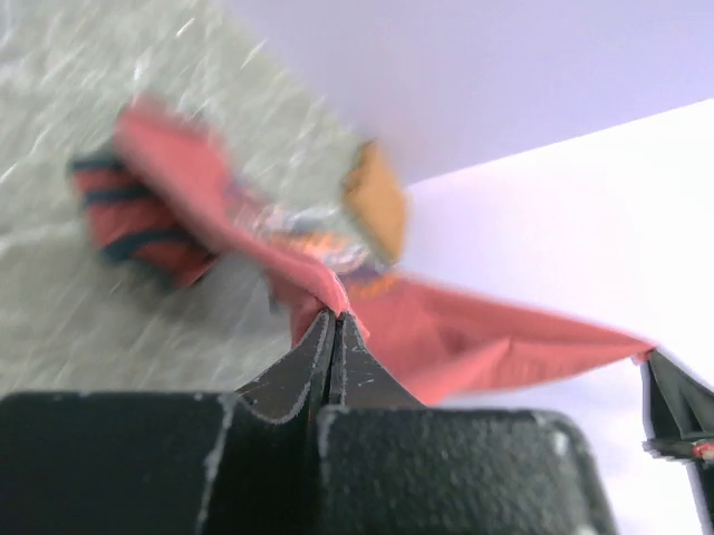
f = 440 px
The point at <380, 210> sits 89.9 cm from the camera.
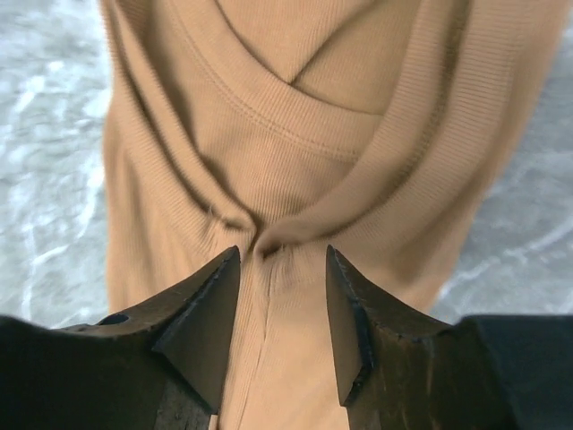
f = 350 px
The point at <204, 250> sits 18.5 cm from the camera.
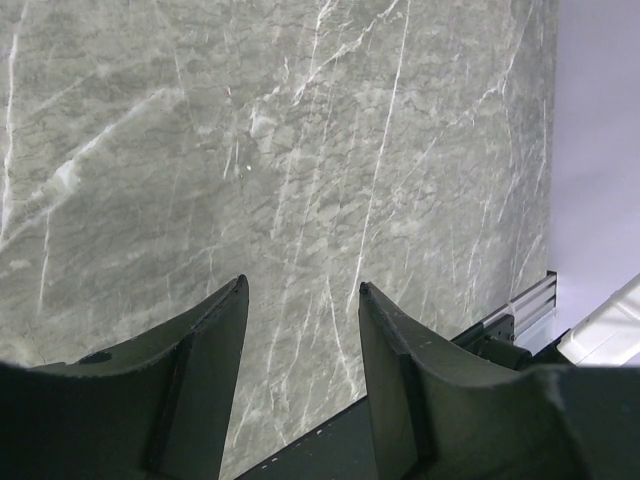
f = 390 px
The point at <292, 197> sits 33.0 cm from the camera.
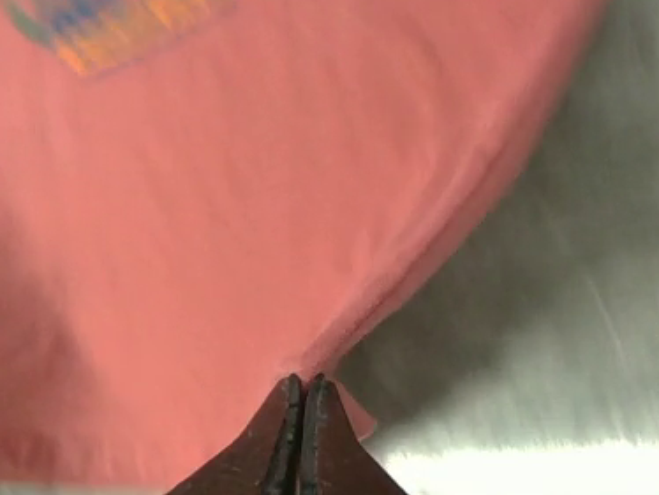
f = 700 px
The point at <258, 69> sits 30.7 cm from the camera.
